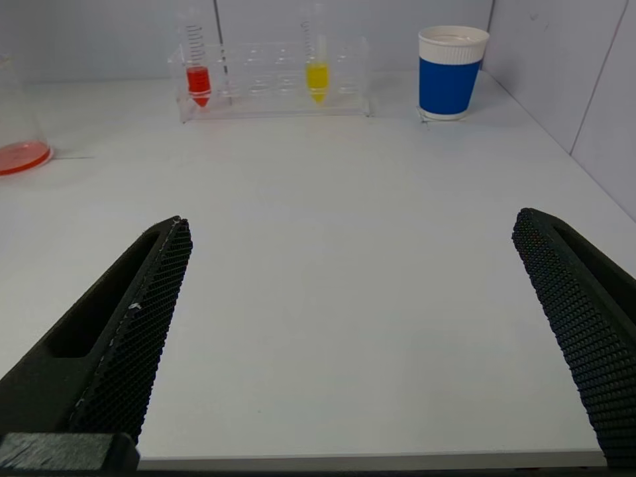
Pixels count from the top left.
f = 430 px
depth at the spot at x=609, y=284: 3.6 inches
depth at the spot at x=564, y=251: 3.9 inches
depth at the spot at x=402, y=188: 15.8 inches
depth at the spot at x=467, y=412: 8.8 inches
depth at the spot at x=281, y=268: 12.6 inches
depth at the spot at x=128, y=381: 3.3 inches
